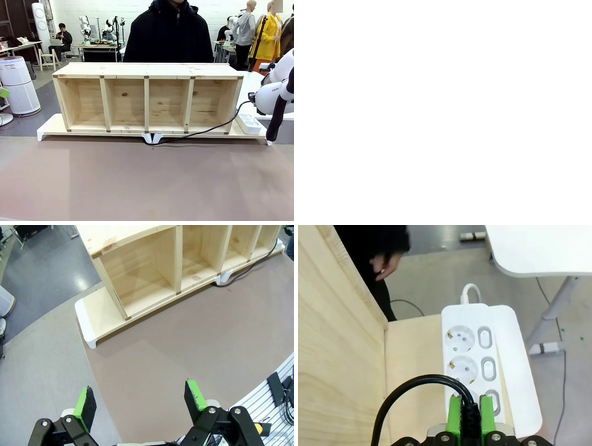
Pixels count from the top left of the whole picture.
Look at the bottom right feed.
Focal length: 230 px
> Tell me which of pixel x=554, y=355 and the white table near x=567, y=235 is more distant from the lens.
pixel x=554, y=355
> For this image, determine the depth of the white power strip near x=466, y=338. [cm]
approx. 29.4 cm
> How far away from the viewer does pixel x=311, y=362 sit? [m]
approx. 0.144 m
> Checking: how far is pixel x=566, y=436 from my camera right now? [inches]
approx. 42.8 in
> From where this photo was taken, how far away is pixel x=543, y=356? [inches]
approx. 50.9 in
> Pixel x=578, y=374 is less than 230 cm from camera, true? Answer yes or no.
yes
